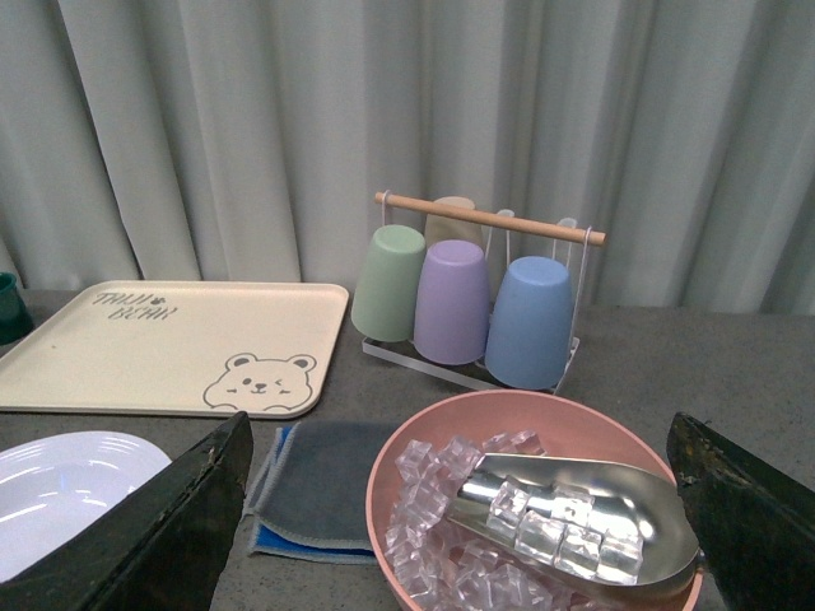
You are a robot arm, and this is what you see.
Q1. In order to align with the pink bowl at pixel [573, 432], should the arm translate left or right?
A1. Right.

Q2. How far does the arm still need to advance before the fingertips are even with the pink bowl in cm? Don't use digits.
A2. Twenty-one centimetres.

Q3. Up or down, going by the wrist camera, to point the end effector at the pink bowl?
A3. Down.

